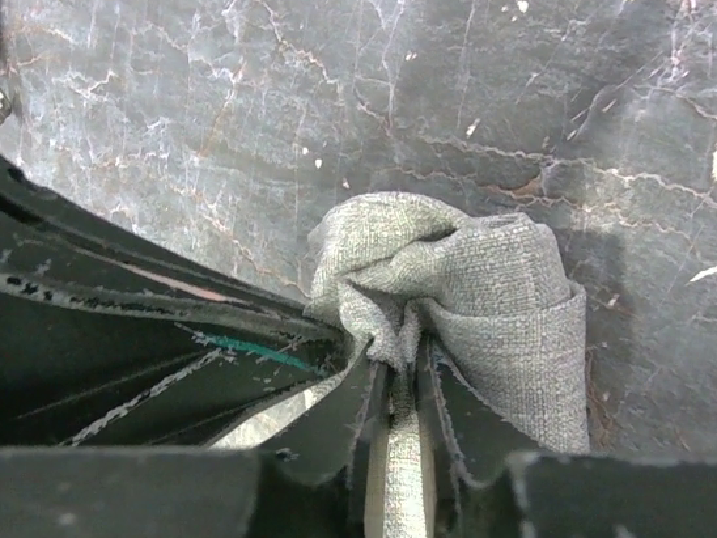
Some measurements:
What is the true 3D distance from the surface at (352, 479) to the surface at (588, 147)? Answer: 99 mm
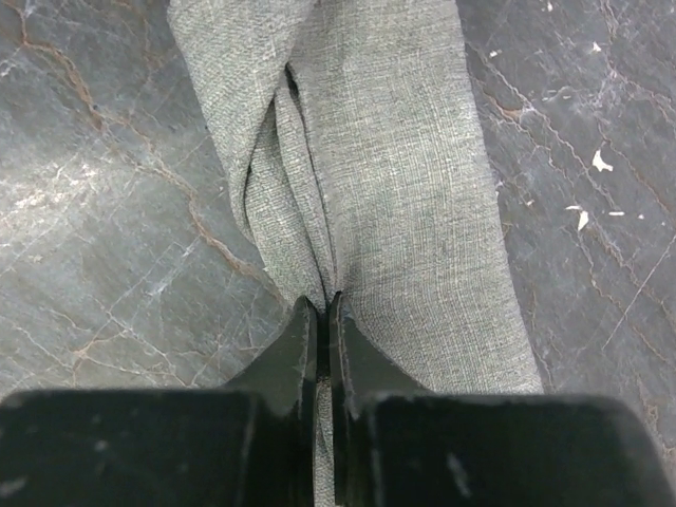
What is the true 3D distance from the surface at (413, 311) to the surface at (387, 206)? Answer: 36 mm
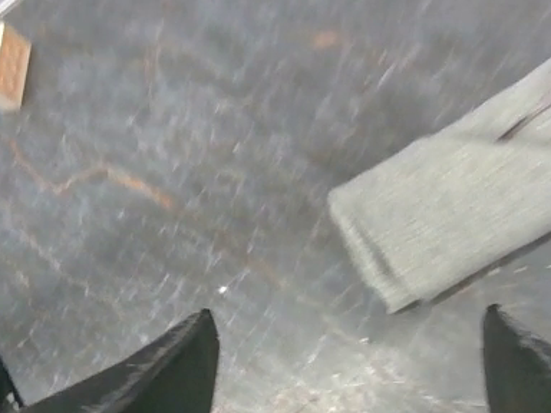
What is the true 3D distance from the surface at (139, 323) to the surface at (482, 190)? Answer: 249 mm
